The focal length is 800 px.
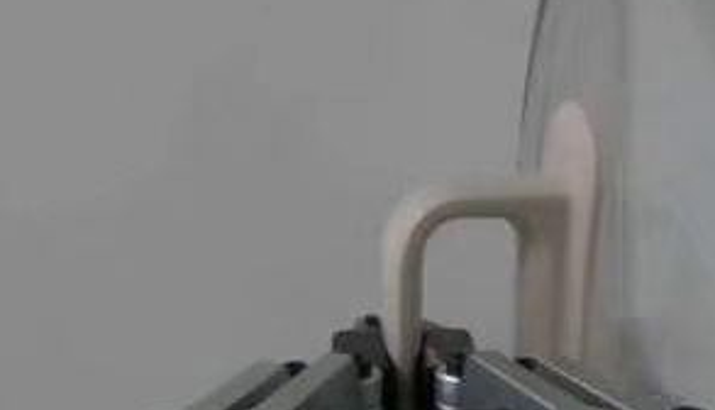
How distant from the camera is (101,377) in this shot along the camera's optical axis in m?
0.64

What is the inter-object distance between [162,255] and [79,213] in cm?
6.9

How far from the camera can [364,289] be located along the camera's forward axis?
62.4 cm

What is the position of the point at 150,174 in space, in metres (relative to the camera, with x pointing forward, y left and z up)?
(0.596, 0.154, 0.023)

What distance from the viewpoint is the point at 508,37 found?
0.57m

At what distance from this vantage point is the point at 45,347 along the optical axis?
635 mm

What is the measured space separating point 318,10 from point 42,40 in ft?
0.65

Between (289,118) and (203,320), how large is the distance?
17.3 centimetres

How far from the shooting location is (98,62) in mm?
572

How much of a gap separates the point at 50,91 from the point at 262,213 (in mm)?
178

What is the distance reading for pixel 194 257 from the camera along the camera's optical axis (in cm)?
61.5

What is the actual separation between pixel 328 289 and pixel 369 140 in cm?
12.1

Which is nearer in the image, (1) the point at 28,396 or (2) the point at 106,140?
(2) the point at 106,140

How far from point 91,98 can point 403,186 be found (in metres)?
0.24

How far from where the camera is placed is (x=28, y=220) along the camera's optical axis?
1.986 ft

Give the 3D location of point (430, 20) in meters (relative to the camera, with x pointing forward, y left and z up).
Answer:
(0.567, -0.052, 0.132)

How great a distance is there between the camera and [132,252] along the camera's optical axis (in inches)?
24.15

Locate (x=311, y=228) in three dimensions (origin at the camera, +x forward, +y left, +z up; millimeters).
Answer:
(609, 35, -17)

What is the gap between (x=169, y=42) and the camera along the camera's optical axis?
22.39 inches
